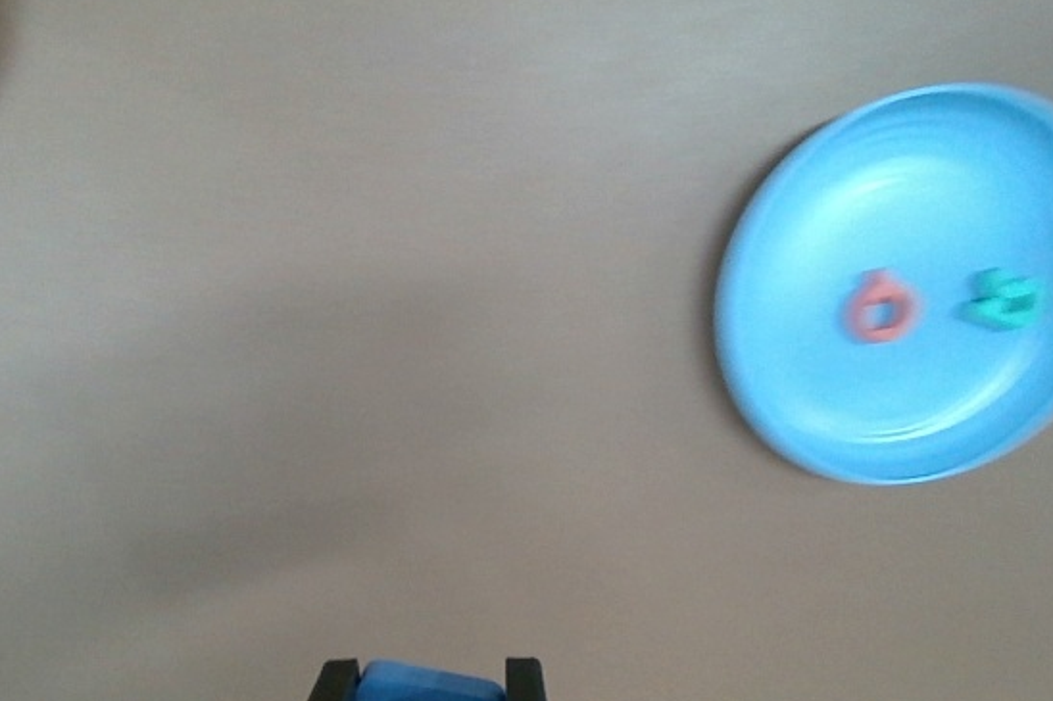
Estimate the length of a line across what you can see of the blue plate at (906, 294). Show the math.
Real span ≈ 19.6 cm
Edges: (903, 93), (903, 483)
Span in pixels = 483 − 93 = 390 px
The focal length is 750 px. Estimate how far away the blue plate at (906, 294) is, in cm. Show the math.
Depth = focal length × real span / span in pixels = 750 × 19.6 / 390 = 37.7 cm
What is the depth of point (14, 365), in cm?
39.3
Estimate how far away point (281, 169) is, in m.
0.367
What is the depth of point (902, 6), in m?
0.350
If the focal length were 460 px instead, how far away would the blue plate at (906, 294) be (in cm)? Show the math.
Depth = focal length × real span / span in pixels = 460 × 19.6 / 390 = 23.1 cm
